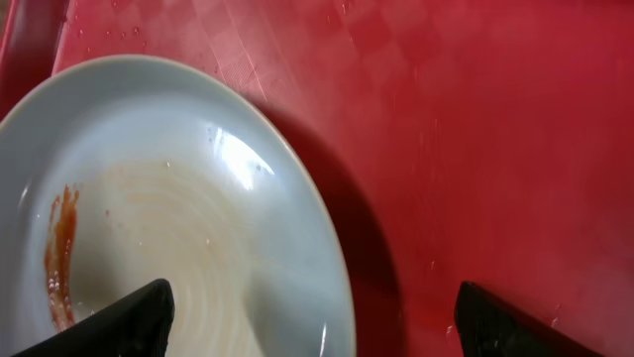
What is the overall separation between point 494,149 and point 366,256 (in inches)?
2.09

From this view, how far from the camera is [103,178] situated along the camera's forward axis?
13.8 centimetres

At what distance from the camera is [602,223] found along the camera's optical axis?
9.2cm

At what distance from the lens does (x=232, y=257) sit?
120mm

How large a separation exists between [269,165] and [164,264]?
0.205 ft

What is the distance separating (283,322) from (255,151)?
0.061 meters

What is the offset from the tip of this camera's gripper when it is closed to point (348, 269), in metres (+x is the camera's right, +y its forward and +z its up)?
(0.012, 0.016, 0.003)

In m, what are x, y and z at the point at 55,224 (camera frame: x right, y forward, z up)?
(-0.119, 0.146, -0.022)

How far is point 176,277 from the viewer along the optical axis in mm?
128

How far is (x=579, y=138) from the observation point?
0.305ft

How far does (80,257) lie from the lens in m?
0.142

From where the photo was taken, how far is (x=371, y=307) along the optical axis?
0.357 ft

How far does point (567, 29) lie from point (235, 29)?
110 mm

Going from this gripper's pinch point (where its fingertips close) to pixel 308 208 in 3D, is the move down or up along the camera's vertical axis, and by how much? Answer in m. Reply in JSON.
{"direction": "up", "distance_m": 0.025}

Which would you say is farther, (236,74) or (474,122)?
(236,74)

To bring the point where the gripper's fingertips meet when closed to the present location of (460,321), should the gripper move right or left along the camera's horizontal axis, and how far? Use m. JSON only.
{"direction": "right", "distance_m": 0.042}

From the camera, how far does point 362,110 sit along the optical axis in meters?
0.111

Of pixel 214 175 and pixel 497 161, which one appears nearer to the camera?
pixel 497 161

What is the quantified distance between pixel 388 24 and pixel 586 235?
89 millimetres

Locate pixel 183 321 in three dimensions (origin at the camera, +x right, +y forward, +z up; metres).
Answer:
(-0.052, 0.127, -0.057)

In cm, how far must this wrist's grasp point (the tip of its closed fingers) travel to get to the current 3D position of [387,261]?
2.9

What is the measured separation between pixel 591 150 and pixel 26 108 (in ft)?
0.671

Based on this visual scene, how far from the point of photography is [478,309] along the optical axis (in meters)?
0.082

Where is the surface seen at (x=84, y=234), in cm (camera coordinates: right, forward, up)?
(-10.2, 14.2, -2.5)

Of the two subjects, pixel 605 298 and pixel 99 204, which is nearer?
pixel 605 298
